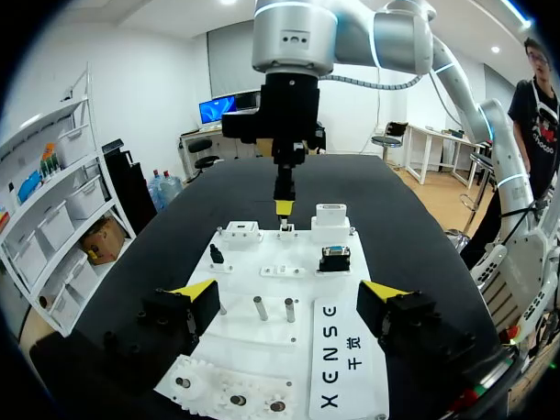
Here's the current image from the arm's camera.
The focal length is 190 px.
> From where this photo was taken, how far away is the surface at (129, 292) in inches?
8.9
> Which is nearer in depth, the surface at (264, 90) or the surface at (431, 122)?
surface at (264, 90)
> Give the depth of the surface at (169, 90) relative to the camera. Give it in inches.
76.4
> camera to the surface at (353, 171) longer than camera to the surface at (326, 69)? Yes or no?
yes
> What's the camera's distance to the surface at (420, 189) in inches?
73.1
